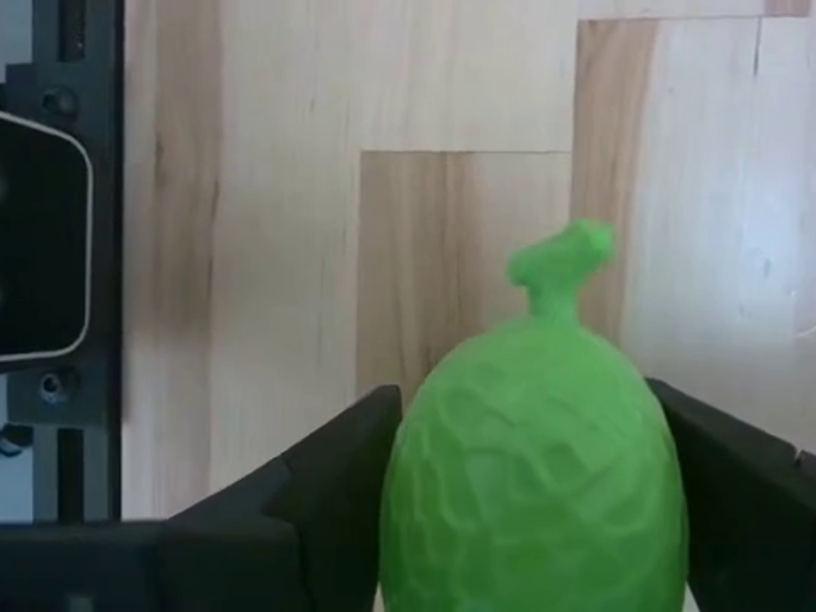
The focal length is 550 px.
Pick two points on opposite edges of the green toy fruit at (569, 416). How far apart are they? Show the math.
Real size ≈ 3.8 cm
Endpoints: (407, 416), (663, 416)
Size in the image = 663 - 407 = 256 px
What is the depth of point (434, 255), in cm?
10.1
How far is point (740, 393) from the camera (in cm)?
9.6
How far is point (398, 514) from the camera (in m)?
0.08
